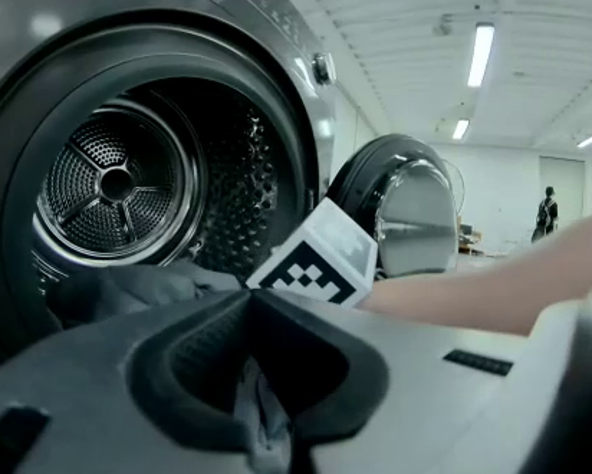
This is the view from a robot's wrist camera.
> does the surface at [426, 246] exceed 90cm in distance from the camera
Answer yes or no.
no
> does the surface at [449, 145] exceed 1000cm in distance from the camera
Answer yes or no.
no
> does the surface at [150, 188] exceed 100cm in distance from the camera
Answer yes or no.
no
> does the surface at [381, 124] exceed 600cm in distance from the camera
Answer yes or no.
no
